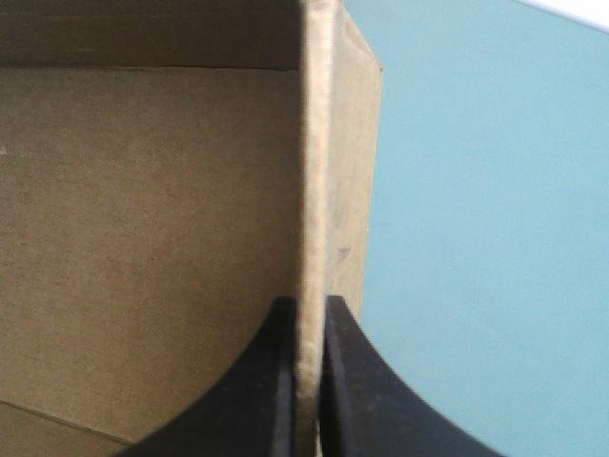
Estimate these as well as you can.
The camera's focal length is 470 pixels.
**Compare the depth of pixel (x=338, y=384) and the teal-green cover located at (x=496, y=238); which is closer to the camera? Reply in plain English.**
That would be pixel (x=338, y=384).

**the depth at pixel (x=486, y=110)? Reply in plain English.**
Its depth is about 36.2 cm.

**What is the distance between the camera and pixel (x=554, y=189)? Reply in plain English.**
Close to 35.8 cm.

**Depth reading at pixel (x=579, y=407)? Reply in plain English.**
About 33.5 cm.

**What's the straight distance from the teal-green cover located at (x=496, y=238) over to pixel (x=338, y=384)? Reply in plain English.**
Straight line: 30.2 cm.

